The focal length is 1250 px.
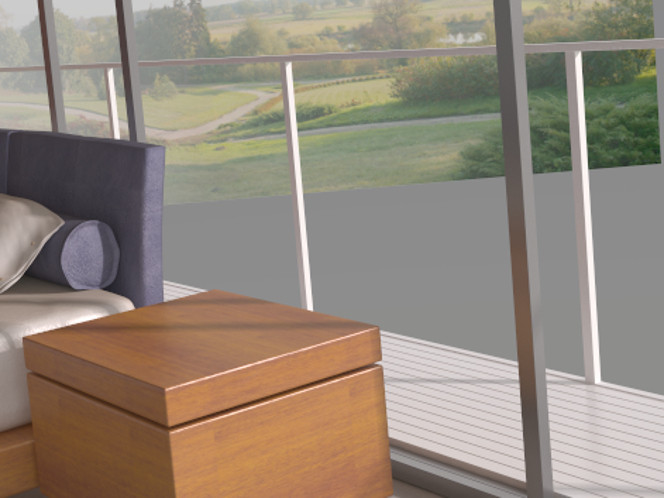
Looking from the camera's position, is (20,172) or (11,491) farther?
(20,172)

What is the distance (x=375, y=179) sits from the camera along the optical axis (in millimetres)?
23716

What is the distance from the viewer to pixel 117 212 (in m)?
3.39

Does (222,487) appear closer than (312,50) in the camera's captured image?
Yes

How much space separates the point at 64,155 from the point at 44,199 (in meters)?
0.18

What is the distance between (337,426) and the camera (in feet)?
8.94

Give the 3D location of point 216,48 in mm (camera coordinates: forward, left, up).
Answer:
(23179, 2150, 3747)

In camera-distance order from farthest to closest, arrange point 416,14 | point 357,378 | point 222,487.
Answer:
point 416,14 → point 357,378 → point 222,487

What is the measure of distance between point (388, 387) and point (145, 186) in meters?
1.10

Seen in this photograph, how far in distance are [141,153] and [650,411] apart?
1.56 meters

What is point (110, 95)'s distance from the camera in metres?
5.71

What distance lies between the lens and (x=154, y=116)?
23426 mm

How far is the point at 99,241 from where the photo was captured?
10.9ft

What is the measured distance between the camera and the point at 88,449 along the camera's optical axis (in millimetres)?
2732

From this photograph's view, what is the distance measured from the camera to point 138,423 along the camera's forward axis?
253 cm

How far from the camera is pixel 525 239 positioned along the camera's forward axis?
2.89 metres

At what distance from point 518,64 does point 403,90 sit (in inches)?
817

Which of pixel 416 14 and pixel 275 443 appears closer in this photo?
pixel 275 443

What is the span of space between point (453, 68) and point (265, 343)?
69.1 ft

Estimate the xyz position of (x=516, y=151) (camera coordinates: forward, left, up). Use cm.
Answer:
(285, -41, 22)

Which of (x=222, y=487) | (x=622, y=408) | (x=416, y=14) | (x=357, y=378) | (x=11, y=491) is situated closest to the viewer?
(x=222, y=487)

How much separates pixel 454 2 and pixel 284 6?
3.11m

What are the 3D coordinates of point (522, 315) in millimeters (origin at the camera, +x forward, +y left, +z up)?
(2940, -429, -148)
